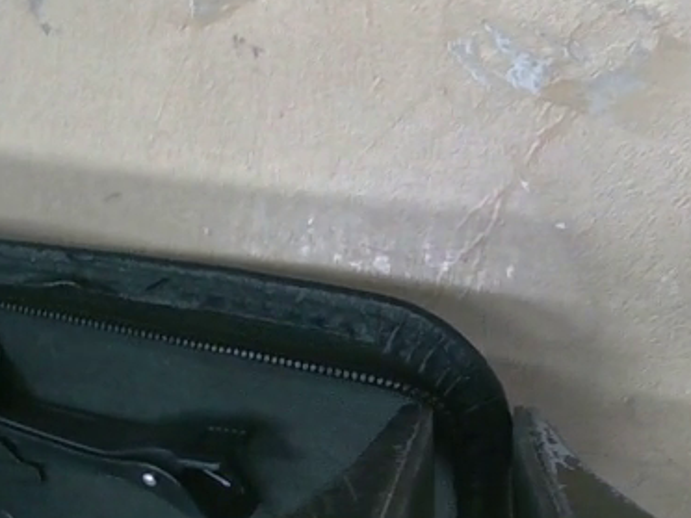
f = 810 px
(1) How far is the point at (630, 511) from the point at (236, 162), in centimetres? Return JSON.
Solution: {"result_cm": 14.7}
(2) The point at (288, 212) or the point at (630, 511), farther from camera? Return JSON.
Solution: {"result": "point at (288, 212)"}
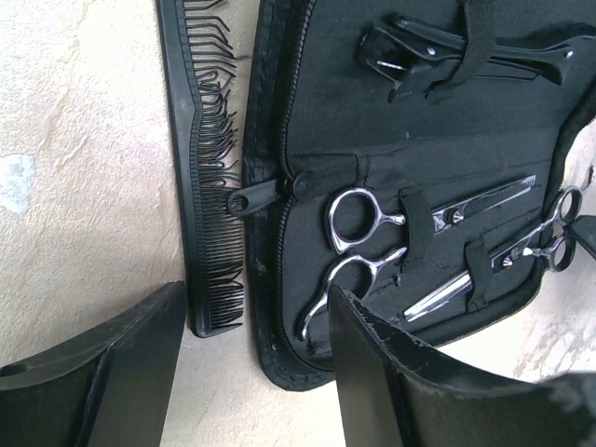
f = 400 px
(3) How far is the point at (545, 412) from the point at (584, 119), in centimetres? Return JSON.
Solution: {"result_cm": 26.2}
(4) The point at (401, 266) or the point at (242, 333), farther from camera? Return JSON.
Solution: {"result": "point at (401, 266)"}
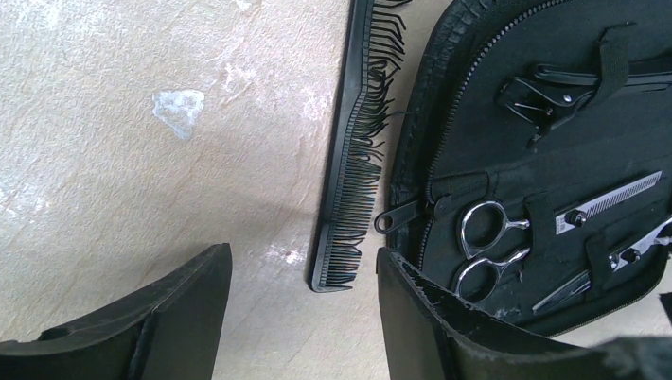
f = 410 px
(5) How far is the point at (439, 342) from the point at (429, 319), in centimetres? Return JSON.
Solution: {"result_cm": 1.1}
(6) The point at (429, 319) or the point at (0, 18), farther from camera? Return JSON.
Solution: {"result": "point at (0, 18)"}
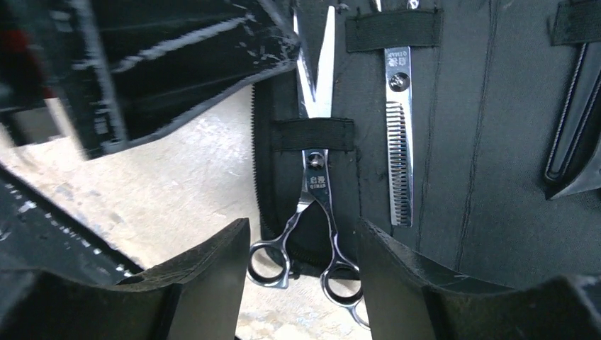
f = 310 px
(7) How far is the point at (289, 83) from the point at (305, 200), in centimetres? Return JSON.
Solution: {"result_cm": 6.0}
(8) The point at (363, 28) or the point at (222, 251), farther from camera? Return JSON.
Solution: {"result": "point at (363, 28)"}
